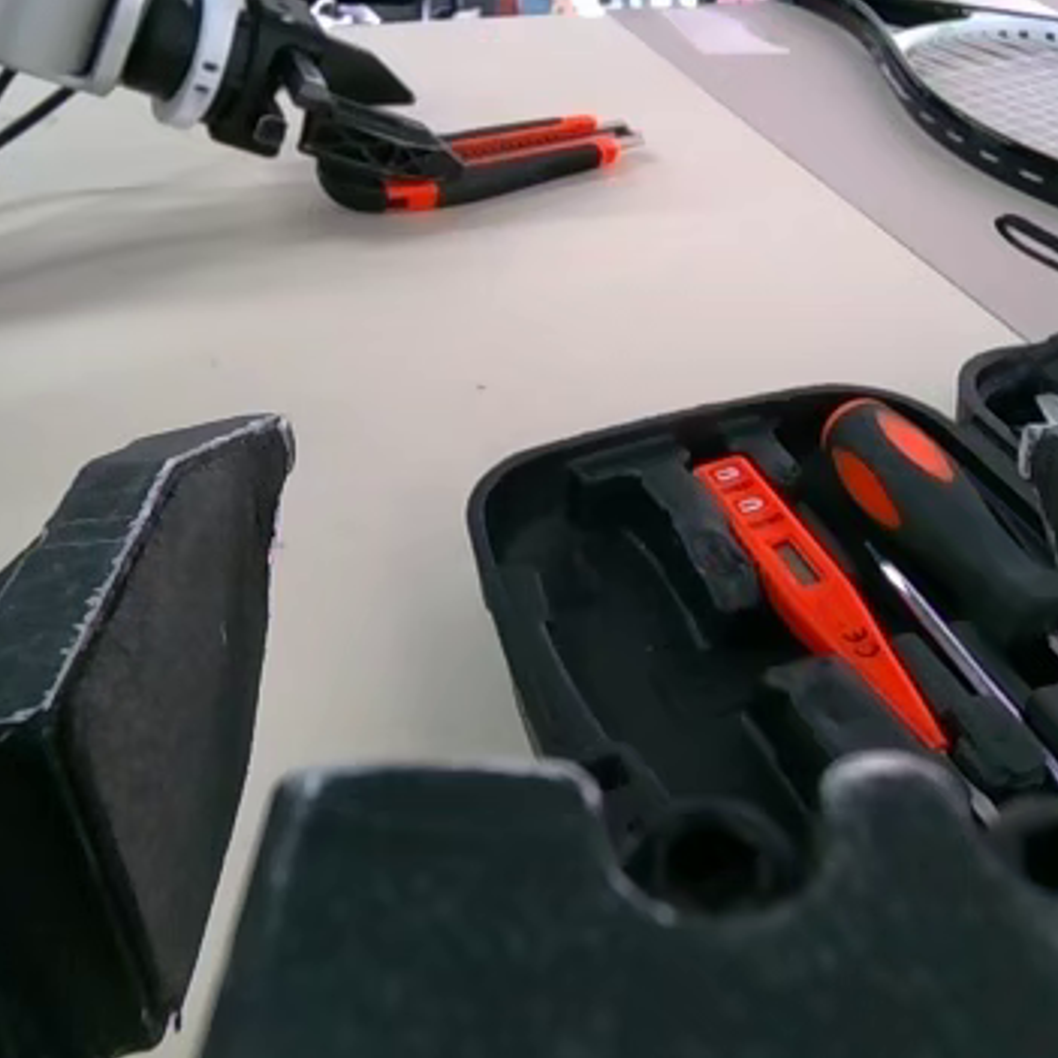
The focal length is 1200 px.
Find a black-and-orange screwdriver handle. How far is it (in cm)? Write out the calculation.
Position in the image: (941, 532)
Edges: (900, 564), (977, 492)
Apparent size = sqrt((977 - 900)^2 + (564 - 492)^2) = 105 px
Real size ≈ 2.7 cm
Distance = focal length * real size / apparent size = 1200 * 2.7 / 105 = 30.9 cm
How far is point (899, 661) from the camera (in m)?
0.27
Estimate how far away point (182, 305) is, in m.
0.44
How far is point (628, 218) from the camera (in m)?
0.52
